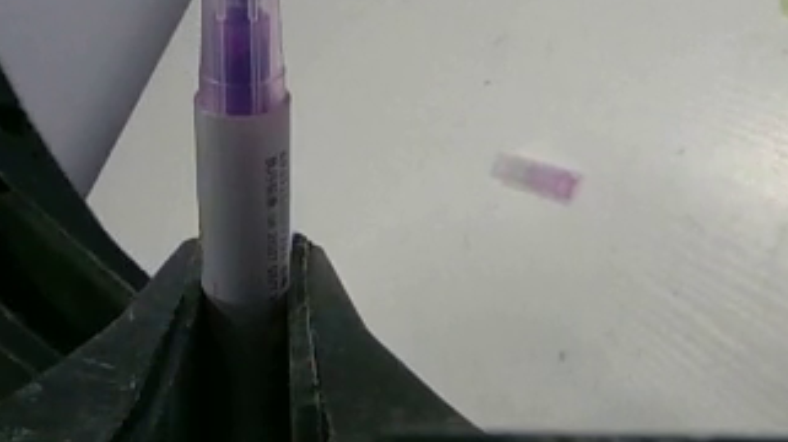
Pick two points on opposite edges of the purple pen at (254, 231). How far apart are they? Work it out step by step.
Real size ≈ 1.1 cm
Endpoints: (202, 232), (290, 231)
Size in pixels = √((290 - 202)² + (232 - 231)²) = 88 px
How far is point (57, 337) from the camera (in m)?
0.176
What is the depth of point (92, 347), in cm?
10.3
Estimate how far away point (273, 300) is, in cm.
12.0
